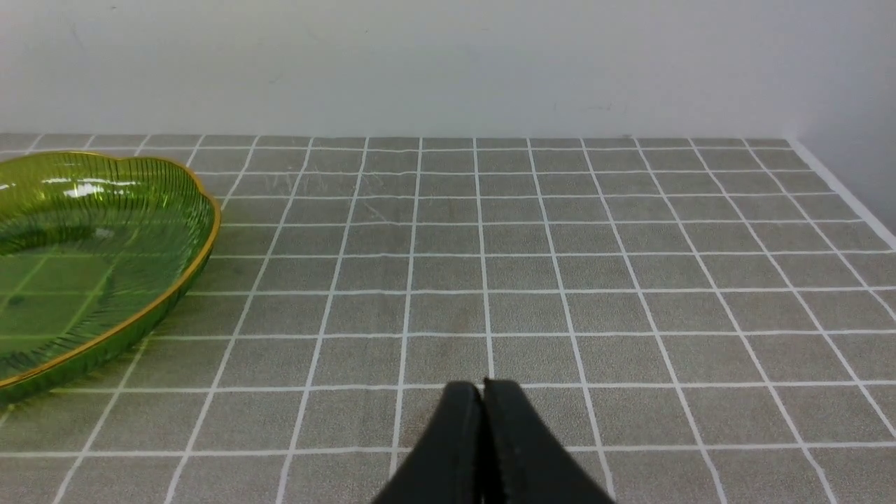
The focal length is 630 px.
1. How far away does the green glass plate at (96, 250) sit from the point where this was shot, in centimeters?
~43.7 cm
